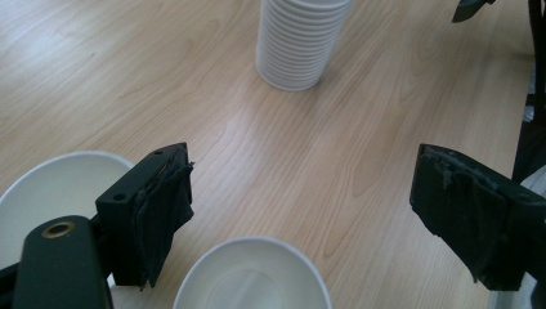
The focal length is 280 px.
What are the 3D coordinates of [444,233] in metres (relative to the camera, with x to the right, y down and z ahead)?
(0.053, 0.024, 0.085)

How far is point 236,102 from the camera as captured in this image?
0.881ft

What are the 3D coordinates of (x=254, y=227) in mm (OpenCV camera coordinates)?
(-15, 56, 218)

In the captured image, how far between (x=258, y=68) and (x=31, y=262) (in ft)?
0.843

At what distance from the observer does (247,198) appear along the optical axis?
22.8 cm

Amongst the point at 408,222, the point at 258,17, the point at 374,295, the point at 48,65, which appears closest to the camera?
the point at 374,295

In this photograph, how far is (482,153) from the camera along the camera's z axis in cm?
28.2

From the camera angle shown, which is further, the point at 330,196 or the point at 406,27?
the point at 406,27

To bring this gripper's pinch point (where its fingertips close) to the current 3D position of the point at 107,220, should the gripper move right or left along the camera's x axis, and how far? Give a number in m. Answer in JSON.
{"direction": "left", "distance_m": 0.049}

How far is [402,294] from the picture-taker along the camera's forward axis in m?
0.211

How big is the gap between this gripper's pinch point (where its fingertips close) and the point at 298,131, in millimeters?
154

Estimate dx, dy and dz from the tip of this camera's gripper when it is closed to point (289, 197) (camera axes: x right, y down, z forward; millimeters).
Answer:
(3, 34, 121)

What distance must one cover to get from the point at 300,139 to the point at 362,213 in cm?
8.4

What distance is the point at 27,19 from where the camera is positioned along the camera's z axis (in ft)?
0.917

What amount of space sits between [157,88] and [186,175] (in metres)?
0.201

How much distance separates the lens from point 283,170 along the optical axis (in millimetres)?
243

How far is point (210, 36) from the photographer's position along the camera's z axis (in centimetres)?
30.3

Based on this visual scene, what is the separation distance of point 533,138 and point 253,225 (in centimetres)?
32.1

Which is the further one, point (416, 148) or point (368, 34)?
point (368, 34)

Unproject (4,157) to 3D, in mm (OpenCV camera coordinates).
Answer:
(-209, 2, 216)

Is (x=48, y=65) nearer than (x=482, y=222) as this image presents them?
No

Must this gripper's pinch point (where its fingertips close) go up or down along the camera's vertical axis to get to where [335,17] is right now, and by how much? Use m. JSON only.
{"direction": "up", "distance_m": 0.108}

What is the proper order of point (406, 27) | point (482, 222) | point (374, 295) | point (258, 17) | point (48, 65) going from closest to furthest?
point (482, 222) → point (374, 295) → point (48, 65) → point (258, 17) → point (406, 27)

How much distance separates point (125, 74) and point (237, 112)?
114mm

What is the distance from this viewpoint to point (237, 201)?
0.225m

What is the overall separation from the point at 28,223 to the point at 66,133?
0.116 metres

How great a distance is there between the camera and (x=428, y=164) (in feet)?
0.295
